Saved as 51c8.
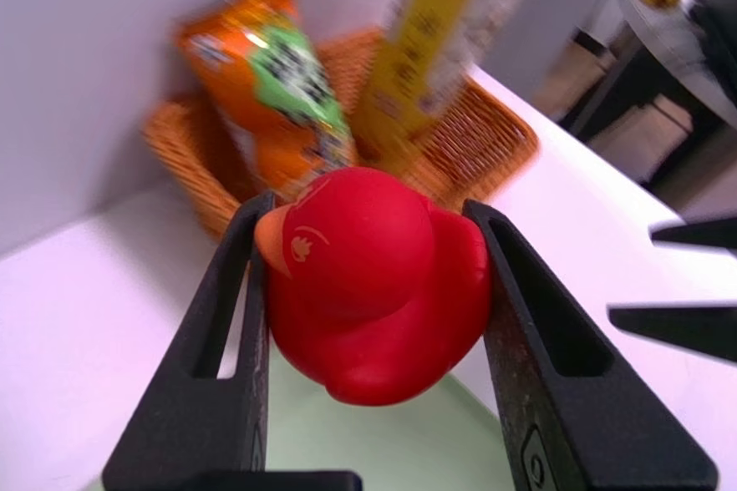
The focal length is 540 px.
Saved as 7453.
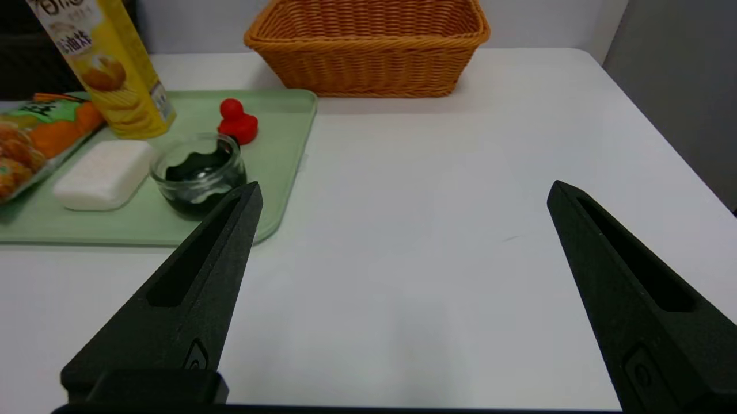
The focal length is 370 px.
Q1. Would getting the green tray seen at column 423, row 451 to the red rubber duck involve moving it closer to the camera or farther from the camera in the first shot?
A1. closer

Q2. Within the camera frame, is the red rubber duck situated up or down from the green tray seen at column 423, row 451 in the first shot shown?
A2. up

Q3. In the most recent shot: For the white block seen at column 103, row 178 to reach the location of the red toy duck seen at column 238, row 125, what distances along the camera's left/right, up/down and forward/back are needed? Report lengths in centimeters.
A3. right by 10.4, up by 6.5, forward by 6.6

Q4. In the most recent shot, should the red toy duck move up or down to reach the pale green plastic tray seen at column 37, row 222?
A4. down

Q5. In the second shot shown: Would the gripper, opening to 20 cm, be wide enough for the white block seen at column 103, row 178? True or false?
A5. true

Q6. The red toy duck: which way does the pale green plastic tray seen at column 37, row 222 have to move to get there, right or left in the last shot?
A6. right

